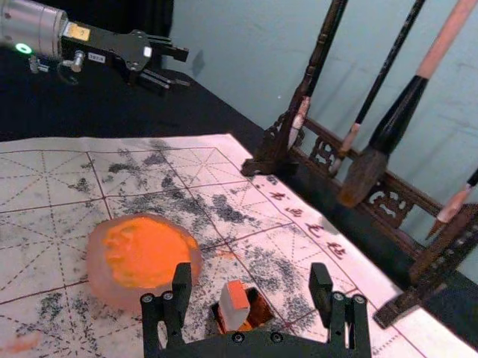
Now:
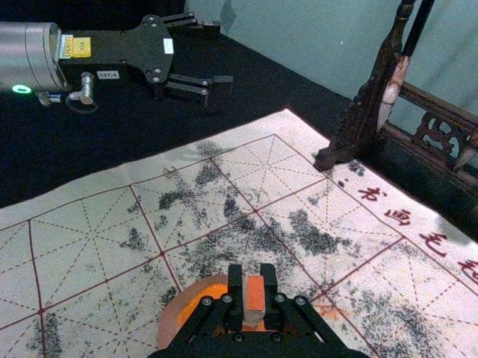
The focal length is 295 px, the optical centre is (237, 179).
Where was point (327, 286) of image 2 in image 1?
[229, 240]
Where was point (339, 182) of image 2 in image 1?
[257, 185]
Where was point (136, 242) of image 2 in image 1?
[83, 187]
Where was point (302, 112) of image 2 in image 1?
[241, 139]
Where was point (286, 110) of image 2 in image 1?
[228, 134]
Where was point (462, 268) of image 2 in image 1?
[328, 245]
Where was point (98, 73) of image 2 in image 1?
[89, 54]
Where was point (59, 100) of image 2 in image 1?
[47, 70]
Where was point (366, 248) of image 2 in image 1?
[265, 224]
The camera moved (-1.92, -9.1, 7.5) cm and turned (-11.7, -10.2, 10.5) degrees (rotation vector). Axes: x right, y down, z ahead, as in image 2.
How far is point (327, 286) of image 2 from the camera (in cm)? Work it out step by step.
In image 1: (229, 240)
Lens distortion: small
Without the rotation = (229, 240) rotated by (11.7, 10.2, -10.5) degrees = (287, 175)
Shift in y = 175 − 286 = -111 px
Pixels from centre = 175 − 179 = -4 px
Depth = (focal length × move down − pixels from centre × move ahead) ÷ shift = (295 × (-9.1) − (-4) × 7.5) ÷ (-111) = (-2684.5 − (-30)) ÷ (-111) = -2654.5 ÷ (-111) = 23.9 cm
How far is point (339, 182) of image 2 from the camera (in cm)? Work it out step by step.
In image 1: (257, 185)
Lens distortion: small
Without the rotation = (257, 185) rotated by (11.7, 10.2, -10.5) degrees = (307, 115)
Shift in y = 115 − 182 = -67 px
Pixels from centre = 115 − 179 = -64 px
Depth = (focal length × move down − pixels from centre × move ahead) ÷ shift = (295 × (-9.1) − (-64) × 7.5) ÷ (-67) = (-2684.5 − (-480)) ÷ (-67) = -2204.5 ÷ (-67) = 32.9 cm
